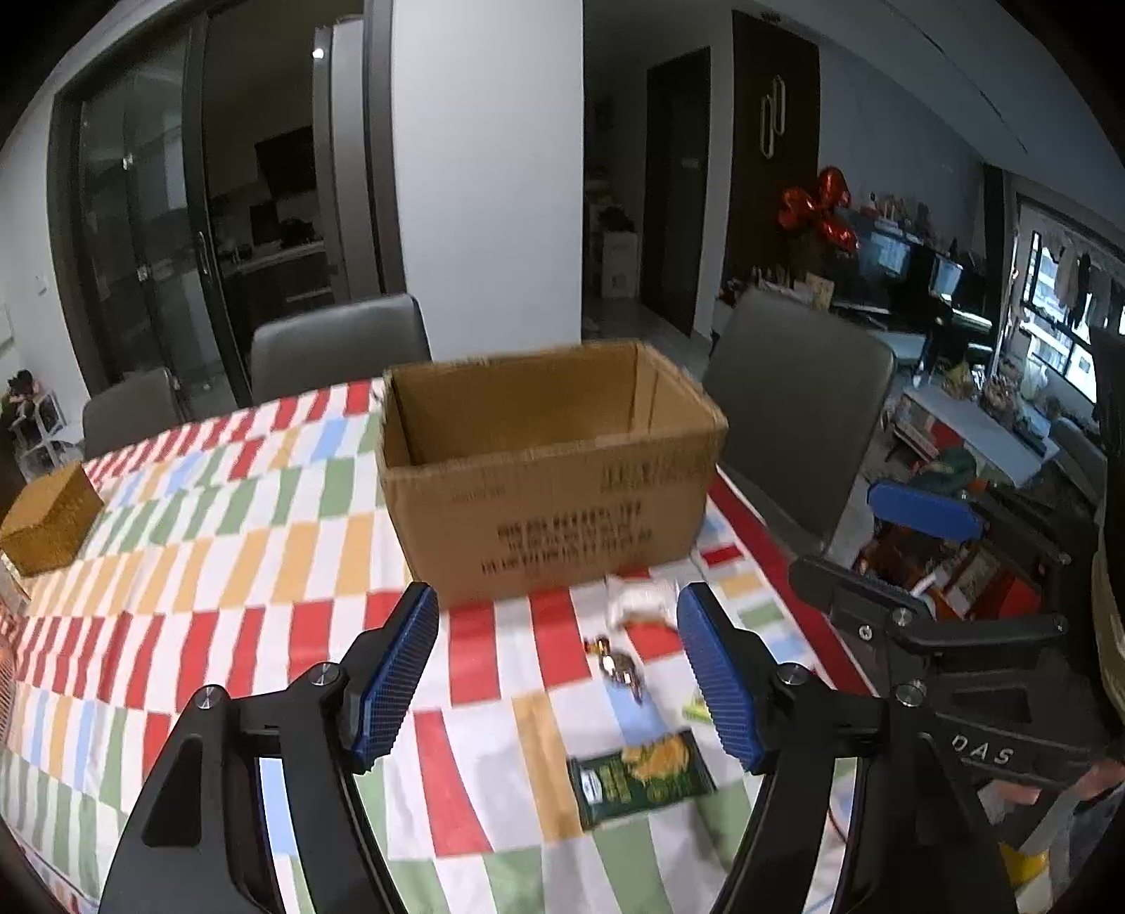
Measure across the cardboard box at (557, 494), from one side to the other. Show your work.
True size ~ 19.8 cm
Opposite edges: (541, 352), (568, 583)
Size in pixels = sqrt((568 - 541)**2 + (583 - 352)**2) = 233 px
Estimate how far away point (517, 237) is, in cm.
124.1
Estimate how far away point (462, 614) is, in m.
0.33
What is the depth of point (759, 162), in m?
1.76
